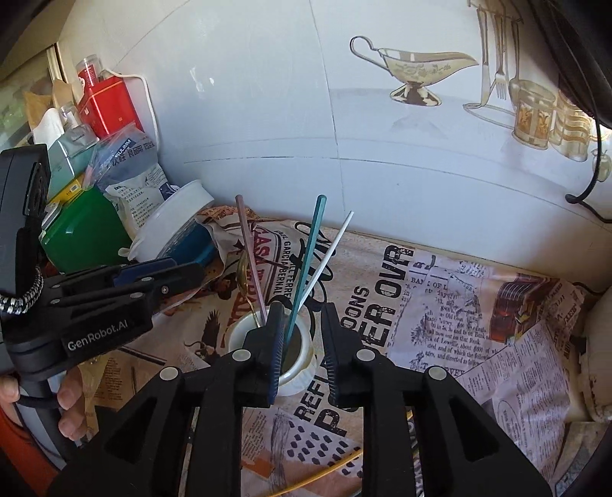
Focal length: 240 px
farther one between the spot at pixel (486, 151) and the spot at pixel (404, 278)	The spot at pixel (404, 278)
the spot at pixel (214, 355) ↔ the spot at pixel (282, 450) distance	17.5 cm
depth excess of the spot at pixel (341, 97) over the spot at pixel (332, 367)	14.7 cm
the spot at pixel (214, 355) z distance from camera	32.0 cm
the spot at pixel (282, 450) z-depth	21.2 cm
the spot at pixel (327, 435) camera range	21.9 cm
